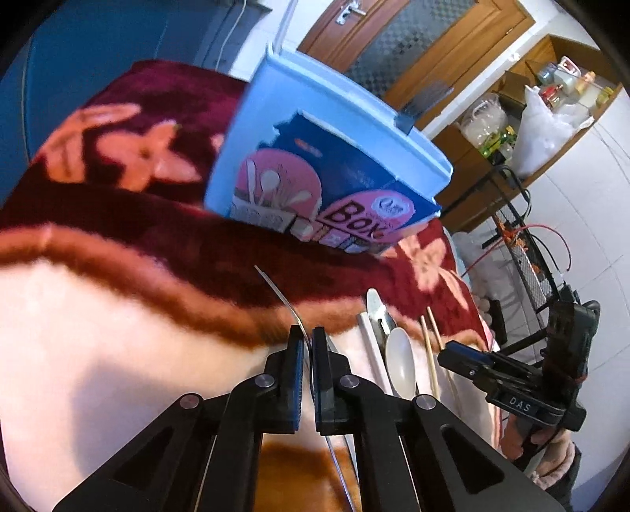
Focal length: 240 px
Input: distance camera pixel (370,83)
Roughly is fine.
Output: 1.02 m
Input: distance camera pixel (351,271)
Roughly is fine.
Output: 0.20 m
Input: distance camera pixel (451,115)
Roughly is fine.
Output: 1.03 m
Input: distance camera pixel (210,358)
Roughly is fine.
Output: 0.11 m
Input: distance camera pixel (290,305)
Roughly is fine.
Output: 0.15 m
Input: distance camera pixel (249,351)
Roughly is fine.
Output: 0.12 m
